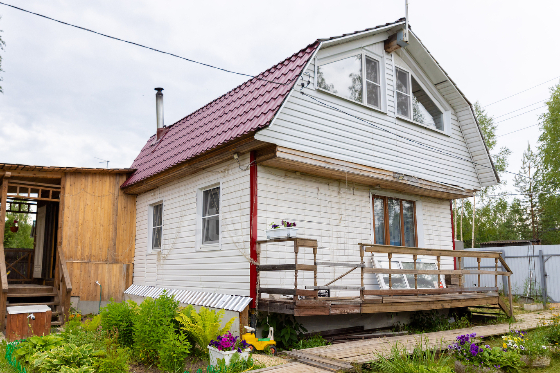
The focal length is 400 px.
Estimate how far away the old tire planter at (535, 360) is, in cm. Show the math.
Endpoints: (520, 359), (551, 360)
True span ≈ 41.0 cm
Span in the image = √((551 - 520)² + (360 - 359)²) = 31 px
Depth = focal length × true span / span in the image = 400 × 41.0 / 31 = 529.0 cm
